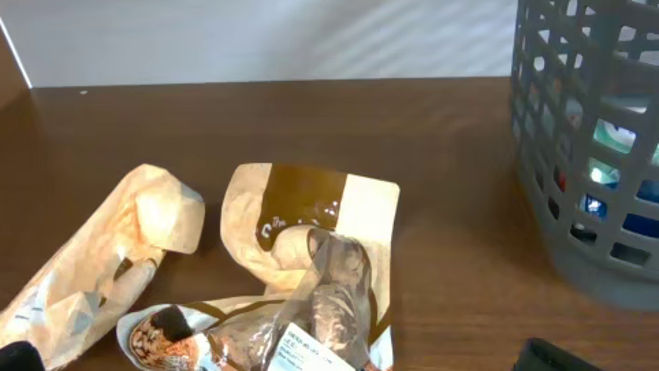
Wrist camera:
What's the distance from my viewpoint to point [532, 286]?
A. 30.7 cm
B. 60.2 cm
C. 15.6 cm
A. 30.7 cm
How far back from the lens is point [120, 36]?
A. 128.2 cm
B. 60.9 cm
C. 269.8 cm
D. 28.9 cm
B. 60.9 cm
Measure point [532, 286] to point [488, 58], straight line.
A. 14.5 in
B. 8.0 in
A. 14.5 in
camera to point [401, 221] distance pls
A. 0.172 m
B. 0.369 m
B. 0.369 m
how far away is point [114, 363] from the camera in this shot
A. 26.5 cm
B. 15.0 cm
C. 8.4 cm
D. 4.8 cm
A. 26.5 cm
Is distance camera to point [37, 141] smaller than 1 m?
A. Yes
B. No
A. Yes
